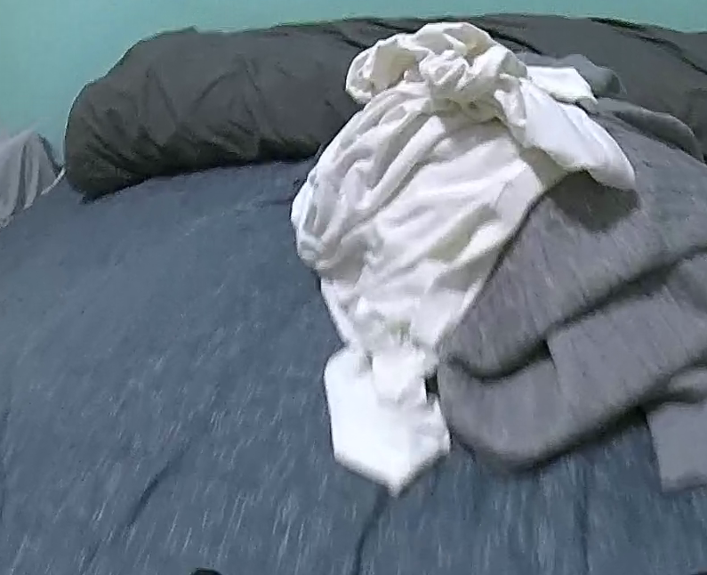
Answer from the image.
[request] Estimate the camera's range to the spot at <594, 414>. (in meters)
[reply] Relative to the camera, the spot at <594, 414> sits at a depth of 0.261 m.
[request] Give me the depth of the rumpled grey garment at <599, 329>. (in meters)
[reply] The z-distance from the camera to the rumpled grey garment at <599, 329> is 0.283 m.
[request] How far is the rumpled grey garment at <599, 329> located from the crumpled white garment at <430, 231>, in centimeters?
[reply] The segment joining the rumpled grey garment at <599, 329> and the crumpled white garment at <430, 231> has a length of 11.6 cm.
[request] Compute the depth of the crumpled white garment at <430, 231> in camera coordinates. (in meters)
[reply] Along the camera's viewing axis, the crumpled white garment at <430, 231> is 0.330 m out.
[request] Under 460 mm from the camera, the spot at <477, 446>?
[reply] yes
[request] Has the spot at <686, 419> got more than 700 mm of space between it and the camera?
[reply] no
